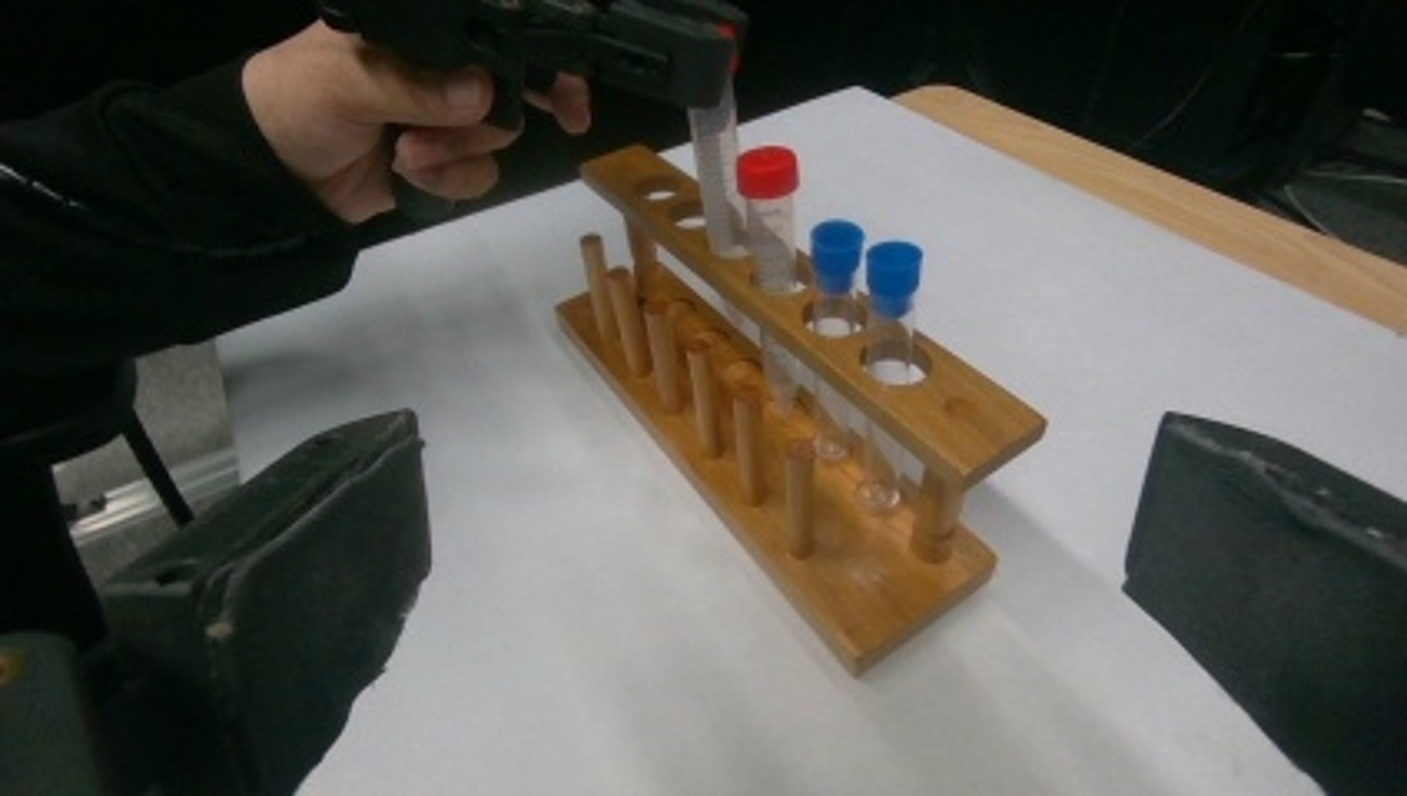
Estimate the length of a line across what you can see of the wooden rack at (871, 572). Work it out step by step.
Real span ≈ 25.0 cm
Edges: (613, 153), (981, 585)
Apparent span = √((981 − 613)² + (585 − 153)²) = 567 px
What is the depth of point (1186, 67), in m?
1.25
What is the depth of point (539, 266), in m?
0.44
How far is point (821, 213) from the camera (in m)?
0.46
